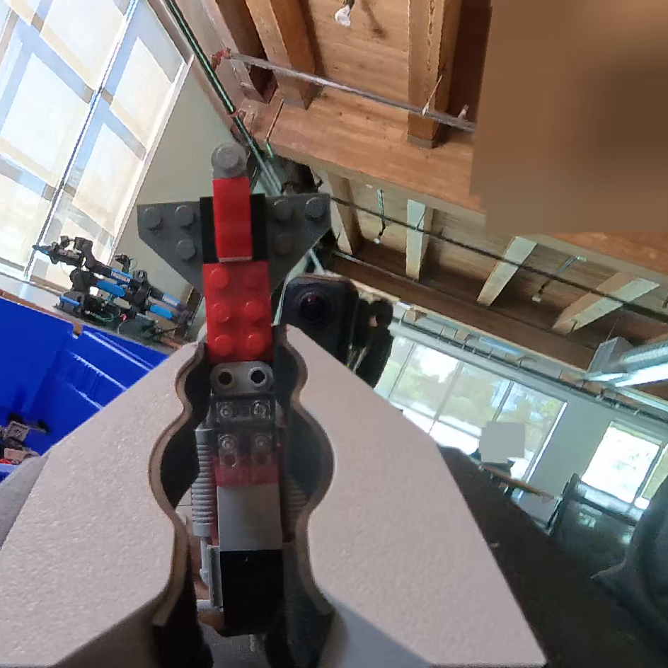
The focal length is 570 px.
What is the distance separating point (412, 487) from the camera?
0.089 m

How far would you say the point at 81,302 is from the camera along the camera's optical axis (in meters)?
2.251

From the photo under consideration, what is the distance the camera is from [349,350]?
344mm

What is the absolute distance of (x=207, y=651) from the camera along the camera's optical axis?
0.255 m

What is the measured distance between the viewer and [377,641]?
6.4cm

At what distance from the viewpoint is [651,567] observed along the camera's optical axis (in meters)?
0.363

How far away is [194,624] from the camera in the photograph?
0.078 m

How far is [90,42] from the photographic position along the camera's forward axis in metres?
3.611

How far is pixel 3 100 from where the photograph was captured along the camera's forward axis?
10.225 feet

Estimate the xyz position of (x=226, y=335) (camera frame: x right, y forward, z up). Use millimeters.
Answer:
(-27, 132, -1)

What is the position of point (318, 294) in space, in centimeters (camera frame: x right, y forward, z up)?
(-1.3, 34.1, 2.0)
